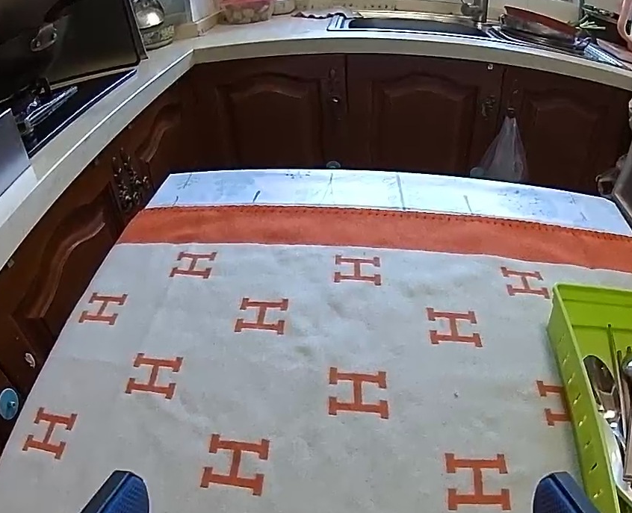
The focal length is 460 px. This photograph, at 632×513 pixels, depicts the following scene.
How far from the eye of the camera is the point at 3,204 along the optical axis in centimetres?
46.1

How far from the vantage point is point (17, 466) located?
299mm

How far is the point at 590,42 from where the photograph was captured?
3.807ft

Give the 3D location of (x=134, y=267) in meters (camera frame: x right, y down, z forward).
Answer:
(-0.204, 0.007, 0.493)

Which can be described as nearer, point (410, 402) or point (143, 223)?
point (410, 402)

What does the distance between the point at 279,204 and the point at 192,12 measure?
2.756 feet

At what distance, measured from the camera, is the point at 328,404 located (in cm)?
33.9

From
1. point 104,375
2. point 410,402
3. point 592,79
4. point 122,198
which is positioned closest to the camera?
point 410,402

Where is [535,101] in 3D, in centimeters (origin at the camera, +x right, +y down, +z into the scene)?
(51.8, -40.1, 98.8)

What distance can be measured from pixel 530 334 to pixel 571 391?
0.08 m

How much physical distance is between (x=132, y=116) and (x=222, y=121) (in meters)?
0.40

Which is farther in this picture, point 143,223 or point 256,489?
point 143,223

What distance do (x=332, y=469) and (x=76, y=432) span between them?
0.711ft

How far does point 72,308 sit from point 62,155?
0.21 meters

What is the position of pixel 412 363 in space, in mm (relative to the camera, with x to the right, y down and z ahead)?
(80, 87, 367)

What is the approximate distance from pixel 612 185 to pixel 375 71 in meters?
0.69

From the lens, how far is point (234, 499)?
27.9 cm

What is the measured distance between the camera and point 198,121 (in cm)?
109.1

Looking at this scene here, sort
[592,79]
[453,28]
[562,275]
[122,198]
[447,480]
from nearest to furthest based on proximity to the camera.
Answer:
[447,480] → [562,275] → [122,198] → [592,79] → [453,28]

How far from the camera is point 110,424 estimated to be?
13.06 inches

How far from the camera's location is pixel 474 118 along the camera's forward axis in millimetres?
1042

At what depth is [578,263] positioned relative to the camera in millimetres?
465

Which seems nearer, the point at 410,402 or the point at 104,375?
the point at 410,402
